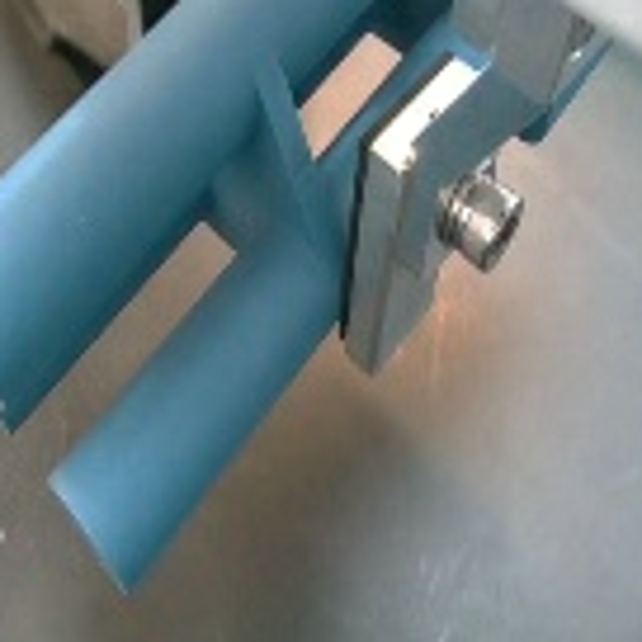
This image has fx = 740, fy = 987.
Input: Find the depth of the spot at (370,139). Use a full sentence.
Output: The scene depth at the spot at (370,139) is 4.0 inches.
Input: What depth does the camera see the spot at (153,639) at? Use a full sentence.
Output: The spot at (153,639) is at a depth of 7.0 inches.
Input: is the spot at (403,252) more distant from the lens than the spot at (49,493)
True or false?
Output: False.
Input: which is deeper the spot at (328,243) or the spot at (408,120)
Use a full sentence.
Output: As for the spot at (328,243) and the spot at (408,120), the farther away is the spot at (328,243).
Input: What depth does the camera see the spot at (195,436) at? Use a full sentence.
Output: The camera sees the spot at (195,436) at a depth of 4.5 inches.
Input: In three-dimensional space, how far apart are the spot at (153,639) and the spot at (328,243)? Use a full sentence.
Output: Measured point to point, the spot at (153,639) and the spot at (328,243) are 3.8 inches apart.
